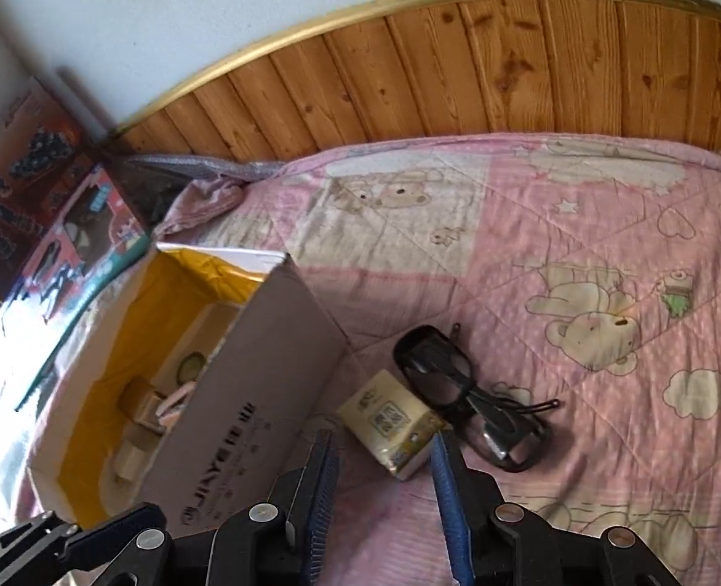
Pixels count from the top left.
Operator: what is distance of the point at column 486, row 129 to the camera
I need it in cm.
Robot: 47 centimeters.
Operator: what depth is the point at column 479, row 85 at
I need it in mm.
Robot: 418 millimeters.
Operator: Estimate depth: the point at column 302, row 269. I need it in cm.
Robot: 45 centimeters.
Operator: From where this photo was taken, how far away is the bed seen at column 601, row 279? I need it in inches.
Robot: 12 inches.
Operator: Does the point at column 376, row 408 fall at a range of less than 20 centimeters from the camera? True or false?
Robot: False.
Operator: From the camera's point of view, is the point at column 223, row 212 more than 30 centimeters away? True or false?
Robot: True.
